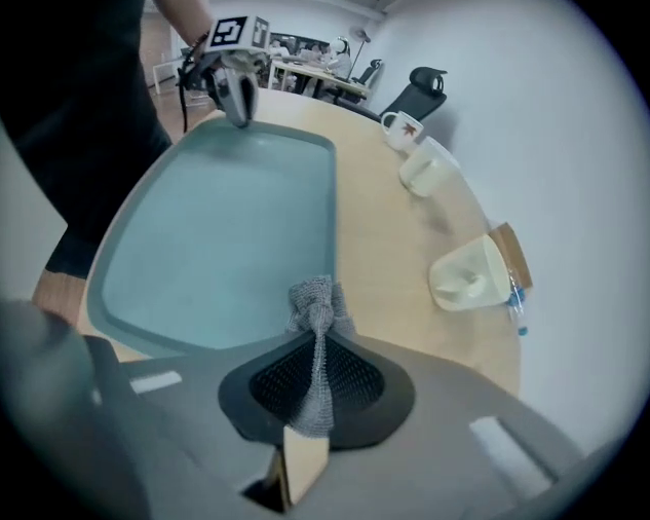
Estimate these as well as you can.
Input: Camera distance of the grey cloth at [319, 314]? A rough figure will do.
Output: Approximately 112 mm.
Input: Say the depth of the spot at pixel [307, 310]. A rough figure will do.
Output: Roughly 121 mm from the viewpoint.
Input: Is it more than 300 mm from the camera to the spot at pixel [239, 218]? True or false?
Output: false
Input: From this vantage point, how far off is the spot at pixel [409, 253]? A rough figure will do.
Output: It's 205 mm away.
Input: Can you tell how far the spot at pixel [199, 313] is from the camera? A rough figure will do.
Output: I'd say 105 mm.
Input: How do the spot at pixel [334, 360] and the spot at pixel [337, 122] compare, which is closer to the camera?
Output: Should be the spot at pixel [334, 360].
Input: how far the spot at pixel [221, 235] from the spot at pixel [199, 313]
A rough figure will do.
Output: Around 75 mm, point to point.
